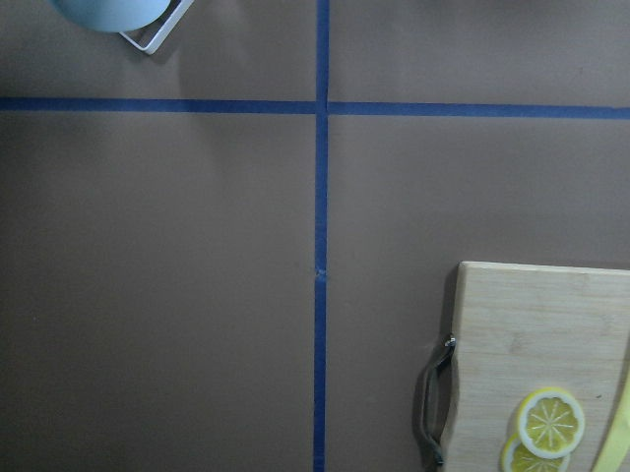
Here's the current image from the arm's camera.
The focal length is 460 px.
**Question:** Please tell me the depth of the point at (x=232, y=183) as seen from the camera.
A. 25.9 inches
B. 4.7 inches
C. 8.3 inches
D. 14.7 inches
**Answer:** D

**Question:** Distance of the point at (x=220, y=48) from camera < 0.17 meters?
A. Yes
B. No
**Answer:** B

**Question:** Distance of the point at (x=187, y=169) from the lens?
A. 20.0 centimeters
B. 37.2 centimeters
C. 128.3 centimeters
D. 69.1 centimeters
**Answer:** B

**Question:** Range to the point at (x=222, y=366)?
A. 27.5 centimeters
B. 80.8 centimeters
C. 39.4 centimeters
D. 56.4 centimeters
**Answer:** C

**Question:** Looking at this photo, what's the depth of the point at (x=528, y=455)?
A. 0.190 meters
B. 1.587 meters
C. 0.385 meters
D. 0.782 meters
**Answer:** C

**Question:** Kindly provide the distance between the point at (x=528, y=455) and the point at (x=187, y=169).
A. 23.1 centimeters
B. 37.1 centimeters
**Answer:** B

